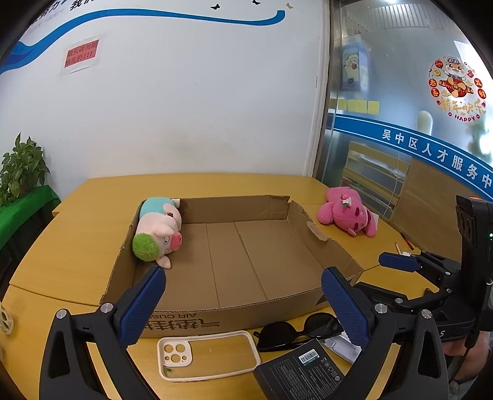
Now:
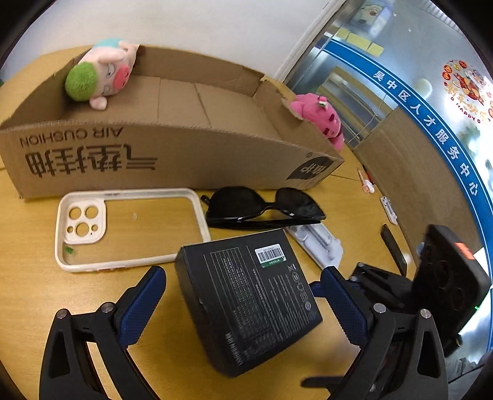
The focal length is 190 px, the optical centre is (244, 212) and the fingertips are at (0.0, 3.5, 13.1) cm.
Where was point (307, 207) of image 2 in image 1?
[330, 326]
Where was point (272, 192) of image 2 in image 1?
[303, 321]
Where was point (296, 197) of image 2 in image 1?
[322, 320]
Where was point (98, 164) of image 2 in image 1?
[183, 326]
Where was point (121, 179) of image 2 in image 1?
[198, 331]
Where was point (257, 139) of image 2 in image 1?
[287, 297]
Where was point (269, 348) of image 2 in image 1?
out of view
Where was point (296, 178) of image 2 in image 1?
[324, 301]
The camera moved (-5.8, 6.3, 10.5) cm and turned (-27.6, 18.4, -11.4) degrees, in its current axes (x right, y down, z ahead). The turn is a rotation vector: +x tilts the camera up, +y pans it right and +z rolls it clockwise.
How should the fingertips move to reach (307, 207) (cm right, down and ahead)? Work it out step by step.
Same point in image 1: (330, 326)
Lens distortion: too large to triangulate
Depth by eye ≈ 21.7 cm
Right of the camera ≈ 7.5 cm
Down from the camera ≈ -0.6 cm
From the fingertips = (right, down, depth) - fingertips = (7.5, -0.6, 21.7) - (0.0, 3.5, 13.1) = (7.5, -4.1, 8.6) cm
Between the fingers? no
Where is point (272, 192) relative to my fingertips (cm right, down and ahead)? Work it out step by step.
Same point in image 1: (303, 321)
Lens distortion: too large to triangulate
Depth by eye ≈ 27.5 cm
Right of the camera = (x - centre x) * depth / focal length = (272 - 244) * 27.5 / 190 = 4.1 cm
Down from the camera = (y - centre y) * depth / focal length = (192 - 212) * 27.5 / 190 = -2.9 cm
From the fingertips = (right, down, depth) - fingertips = (4.1, -2.9, 27.5) - (0.0, 3.5, 13.1) = (4.1, -6.4, 14.4) cm
Between the fingers? no
